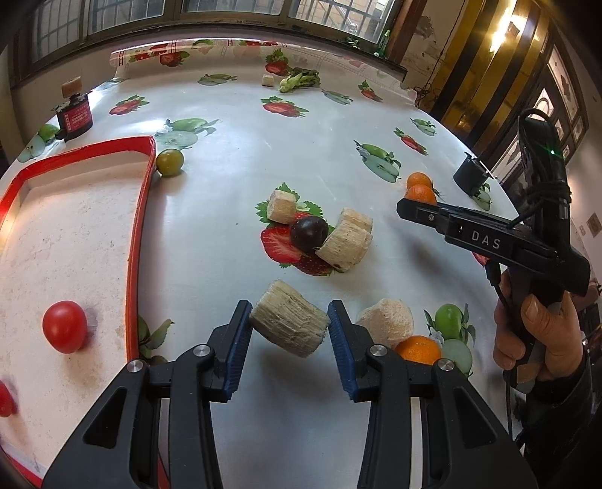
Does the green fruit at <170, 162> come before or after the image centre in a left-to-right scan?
before
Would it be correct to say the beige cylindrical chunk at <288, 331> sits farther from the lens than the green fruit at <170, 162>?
no
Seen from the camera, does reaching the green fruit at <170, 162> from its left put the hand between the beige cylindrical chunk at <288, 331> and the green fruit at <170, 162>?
no
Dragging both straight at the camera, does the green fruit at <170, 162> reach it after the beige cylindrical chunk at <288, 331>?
yes
